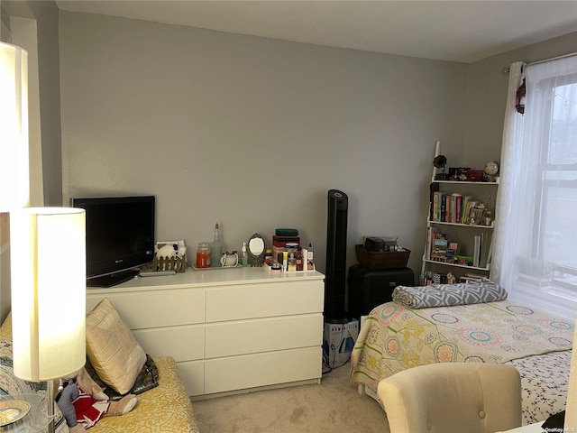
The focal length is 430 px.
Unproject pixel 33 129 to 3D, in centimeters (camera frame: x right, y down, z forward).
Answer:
(-137, -47, 231)

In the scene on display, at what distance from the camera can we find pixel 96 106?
3025 mm

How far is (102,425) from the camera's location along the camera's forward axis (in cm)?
190

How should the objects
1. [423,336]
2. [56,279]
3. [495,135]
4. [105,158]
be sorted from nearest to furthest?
[56,279] → [423,336] → [105,158] → [495,135]

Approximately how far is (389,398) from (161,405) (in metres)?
1.26

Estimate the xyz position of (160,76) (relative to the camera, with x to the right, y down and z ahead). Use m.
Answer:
(-0.94, -1.03, 3.16)

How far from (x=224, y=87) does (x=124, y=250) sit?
1431 mm

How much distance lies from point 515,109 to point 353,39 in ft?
4.64

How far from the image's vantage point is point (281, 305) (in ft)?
9.93

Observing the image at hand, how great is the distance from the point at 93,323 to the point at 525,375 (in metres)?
2.08

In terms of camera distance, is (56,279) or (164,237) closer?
(56,279)

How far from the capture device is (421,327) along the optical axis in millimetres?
2619

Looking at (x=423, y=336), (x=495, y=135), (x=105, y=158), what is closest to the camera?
(x=423, y=336)

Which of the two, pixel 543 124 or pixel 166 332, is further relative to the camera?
pixel 543 124

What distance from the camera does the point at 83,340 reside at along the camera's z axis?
1.23 m

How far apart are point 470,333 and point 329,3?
218 cm

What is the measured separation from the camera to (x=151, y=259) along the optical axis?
3.16 meters

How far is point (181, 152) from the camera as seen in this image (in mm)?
3250

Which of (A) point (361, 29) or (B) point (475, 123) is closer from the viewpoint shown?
(A) point (361, 29)

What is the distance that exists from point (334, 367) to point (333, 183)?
152cm

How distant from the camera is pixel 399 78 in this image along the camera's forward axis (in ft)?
12.6

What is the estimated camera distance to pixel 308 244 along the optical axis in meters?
3.65

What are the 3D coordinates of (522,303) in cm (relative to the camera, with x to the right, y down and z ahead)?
(182, 68, 334)
